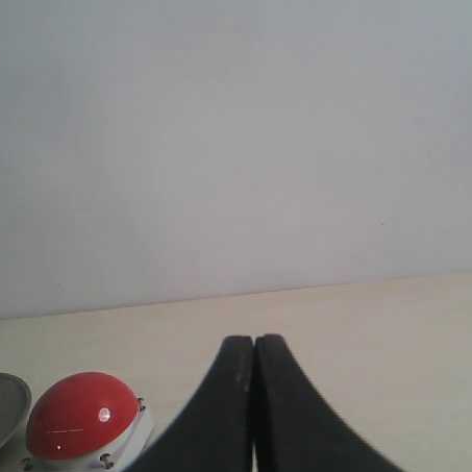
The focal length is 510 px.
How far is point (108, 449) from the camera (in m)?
0.41
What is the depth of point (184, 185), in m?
0.69
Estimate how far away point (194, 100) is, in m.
0.65
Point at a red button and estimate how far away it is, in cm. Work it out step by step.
Pixel: (84, 414)
Endpoints: (25, 433), (150, 433)
Span in pixels = 150 − 25 = 125 px
Actual span ≈ 10.2 cm
Depth = focal length × actual span / span in pixels = 510 × 10.2 / 125 = 41.6 cm
